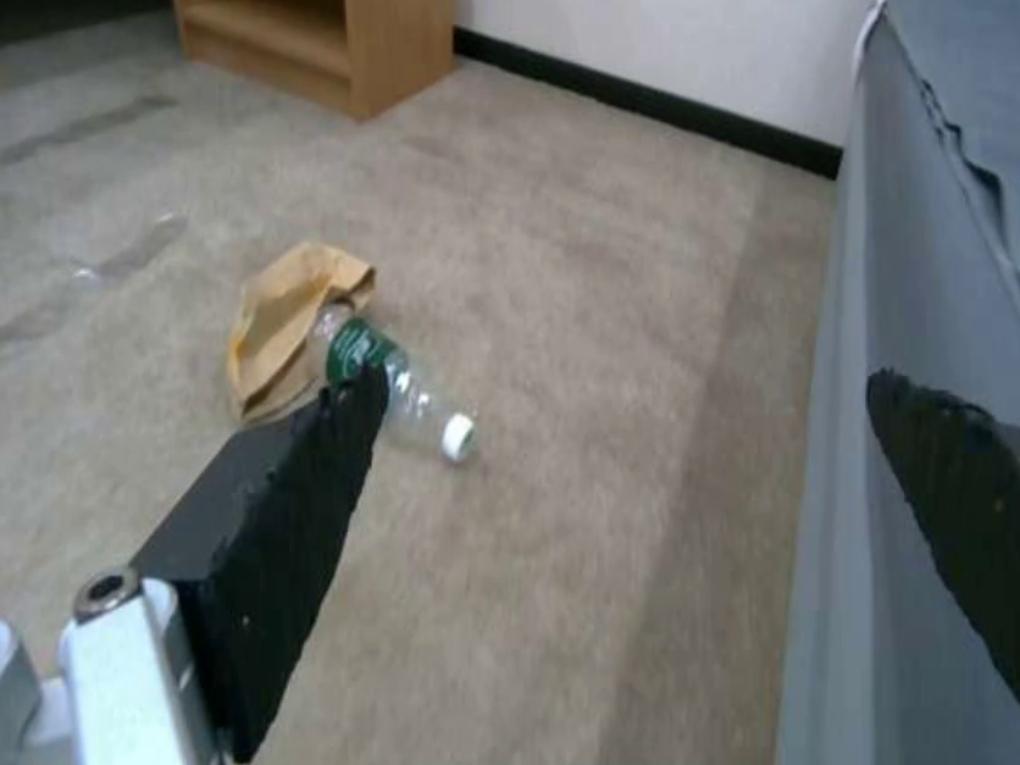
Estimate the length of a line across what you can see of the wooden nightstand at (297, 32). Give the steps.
Physical span ≈ 50.6 cm
Edge pixels: (179, 32), (453, 32)
Span in pixels = 453 - 179 = 274 px
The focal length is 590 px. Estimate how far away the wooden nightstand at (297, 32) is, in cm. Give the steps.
Depth = focal length × physical span / span in pixels = 590 × 50.6 / 274 = 109.0 cm
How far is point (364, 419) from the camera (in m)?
0.11
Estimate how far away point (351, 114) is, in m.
1.05
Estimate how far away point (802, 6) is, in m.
1.07
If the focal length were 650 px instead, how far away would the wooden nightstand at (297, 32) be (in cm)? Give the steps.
Depth = focal length × physical span / span in pixels = 650 × 50.6 / 274 = 120.0 cm
